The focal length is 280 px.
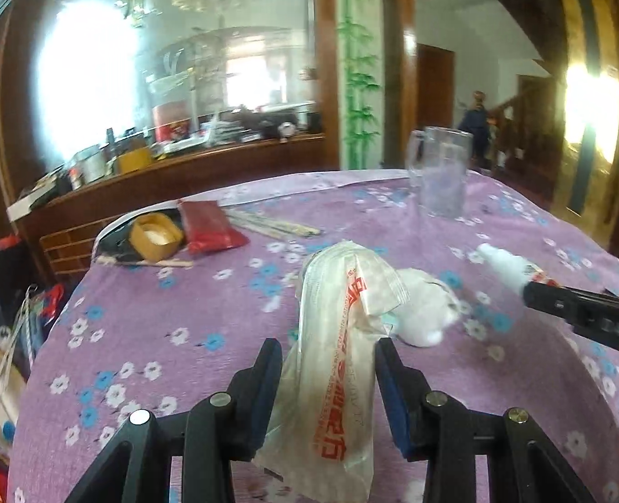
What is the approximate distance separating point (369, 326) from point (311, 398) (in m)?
0.039

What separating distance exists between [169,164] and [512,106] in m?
3.196

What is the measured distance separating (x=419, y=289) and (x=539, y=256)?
0.269m

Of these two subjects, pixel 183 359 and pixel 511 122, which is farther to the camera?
pixel 511 122

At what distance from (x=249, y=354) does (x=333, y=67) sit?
767 millimetres

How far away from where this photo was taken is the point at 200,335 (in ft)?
0.775

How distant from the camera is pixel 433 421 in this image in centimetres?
6.4

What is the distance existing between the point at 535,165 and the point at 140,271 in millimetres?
3388

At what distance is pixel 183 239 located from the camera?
0.375m

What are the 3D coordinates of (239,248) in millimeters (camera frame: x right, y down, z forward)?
(-95, -5, 372)

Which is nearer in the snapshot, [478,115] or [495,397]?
[495,397]

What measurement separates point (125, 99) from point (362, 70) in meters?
0.813

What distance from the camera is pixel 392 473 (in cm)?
12.2

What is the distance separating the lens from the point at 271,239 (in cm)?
38.9

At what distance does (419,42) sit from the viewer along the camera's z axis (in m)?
3.353

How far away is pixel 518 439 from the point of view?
0.045 metres

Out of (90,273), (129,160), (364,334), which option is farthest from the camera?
(129,160)

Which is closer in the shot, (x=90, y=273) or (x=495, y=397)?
(x=495, y=397)

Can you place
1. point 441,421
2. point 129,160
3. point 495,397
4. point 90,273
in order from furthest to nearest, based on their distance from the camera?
point 129,160 → point 90,273 → point 495,397 → point 441,421

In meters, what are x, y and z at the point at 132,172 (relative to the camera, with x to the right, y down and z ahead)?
(-0.490, -0.225, 0.639)

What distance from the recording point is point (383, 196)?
52.1 cm

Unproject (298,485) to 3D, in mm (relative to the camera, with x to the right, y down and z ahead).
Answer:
(-6, 95, 85)

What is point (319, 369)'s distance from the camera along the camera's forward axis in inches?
3.68
